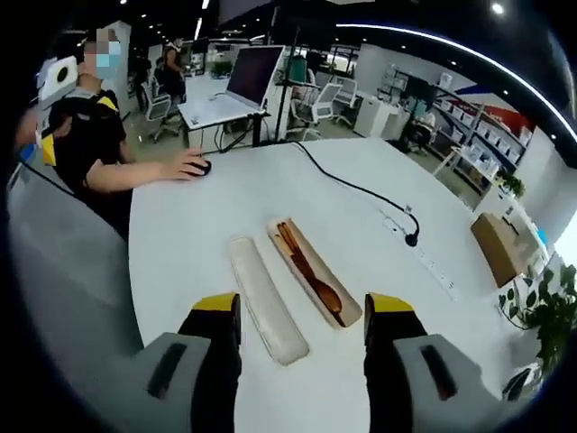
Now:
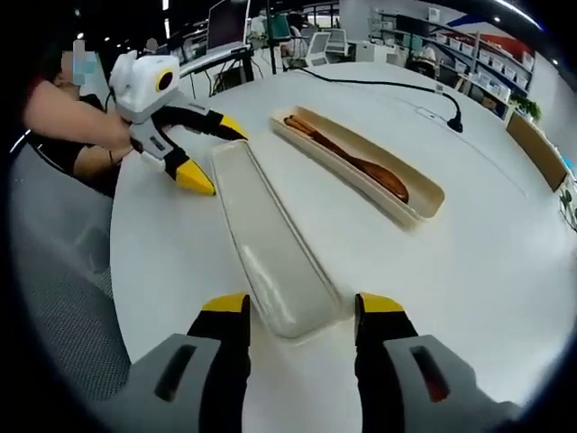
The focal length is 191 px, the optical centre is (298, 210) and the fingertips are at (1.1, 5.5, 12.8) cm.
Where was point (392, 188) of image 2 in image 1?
[332, 304]
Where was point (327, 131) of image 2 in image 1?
[305, 249]
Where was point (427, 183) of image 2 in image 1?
[355, 302]
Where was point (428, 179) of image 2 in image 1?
[355, 301]
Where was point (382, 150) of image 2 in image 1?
[334, 276]
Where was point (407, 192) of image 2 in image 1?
[341, 306]
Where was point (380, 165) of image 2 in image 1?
[330, 286]
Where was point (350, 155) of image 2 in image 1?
[314, 275]
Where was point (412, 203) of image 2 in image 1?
[343, 312]
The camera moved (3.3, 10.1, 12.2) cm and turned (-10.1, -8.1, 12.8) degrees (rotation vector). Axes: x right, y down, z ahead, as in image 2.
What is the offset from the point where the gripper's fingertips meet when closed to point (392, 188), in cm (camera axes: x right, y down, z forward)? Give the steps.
Match in image 1: (332, 304)
Lens distortion: too large to triangulate
Estimated depth ≈ 15.8 cm
Right of the camera ≈ 8.6 cm
Down from the camera ≈ -2.0 cm
Offset = (right, down, depth) − fingertips = (8.6, -2.0, 15.8) − (1.1, 5.5, 12.8) = (7.5, -7.5, 3.0) cm
Between the fingers? no
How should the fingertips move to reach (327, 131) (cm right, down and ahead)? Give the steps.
Match in image 1: (305, 249)
Lens distortion: too large to triangulate
Estimated depth ≈ 22.8 cm
Right of the camera ≈ 3.8 cm
Down from the camera ≈ -10.2 cm
Offset = (right, down, depth) − fingertips = (3.8, -10.2, 22.8) − (1.1, 5.5, 12.8) = (2.7, -15.7, 10.0) cm
Between the fingers? no
